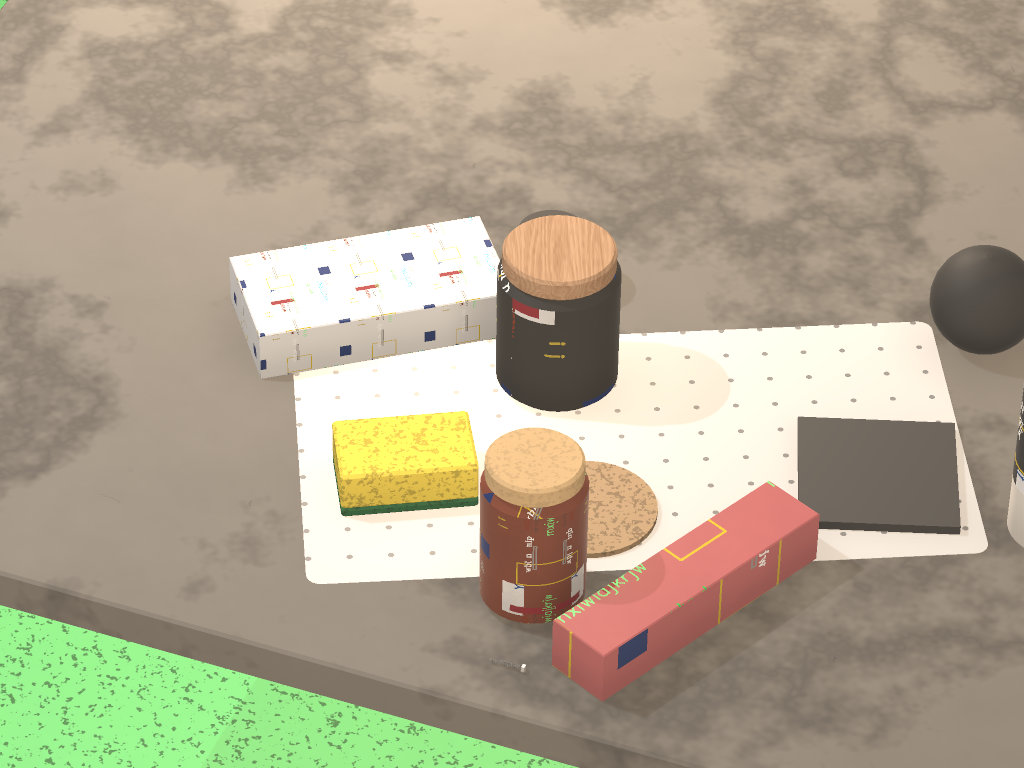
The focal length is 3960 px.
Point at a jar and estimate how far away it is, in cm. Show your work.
Pixel: (558, 313)
Edges: (556, 411), (560, 215)
Size in pixels = √((560 − 556)² + (411 − 215)²) = 196 px
Real size ≈ 12.6 cm
Distance = focal length × real size / size in pixels = 3960 × 12.6 / 196 = 254.6 cm
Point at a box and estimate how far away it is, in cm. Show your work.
Pixel: (366, 296)
Edges: (239, 319), (496, 276)
Size in pixels = √((496 − 239)² + (319 − 276)²) = 261 px
Real size ≈ 17.1 cm
Distance = focal length × real size / size in pixels = 3960 × 17.1 / 261 = 259.4 cm
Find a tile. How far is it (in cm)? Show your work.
Pixel: (879, 474)
Edges: (798, 472), (957, 478)
Size in pixels = √((957 − 798)² + (478 − 472)²) = 159 px
Real size ≈ 10.1 cm
Distance = focal length × real size / size in pixels = 3960 × 10.1 / 159 = 251.5 cm
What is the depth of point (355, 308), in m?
2.586
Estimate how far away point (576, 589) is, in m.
2.401
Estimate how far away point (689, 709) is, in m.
2.355
